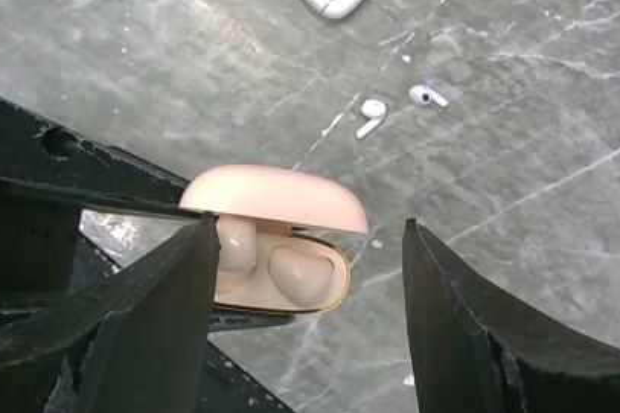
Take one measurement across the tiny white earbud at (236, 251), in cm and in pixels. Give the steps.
Physical size ≈ 1.4 cm
Edges: (236, 217), (236, 272)
Size in the image = 272 − 217 = 55 px
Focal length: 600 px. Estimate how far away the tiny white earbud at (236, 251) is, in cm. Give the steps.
Distance from the camera = focal length × physical size ÷ size in the image = 600 × 1.4 ÷ 55 = 15.3 cm
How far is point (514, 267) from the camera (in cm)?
46.6
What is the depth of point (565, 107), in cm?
47.5
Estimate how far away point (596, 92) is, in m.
0.478
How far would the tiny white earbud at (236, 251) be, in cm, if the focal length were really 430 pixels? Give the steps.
Distance from the camera = focal length × physical size ÷ size in the image = 430 × 1.4 ÷ 55 = 10.9 cm
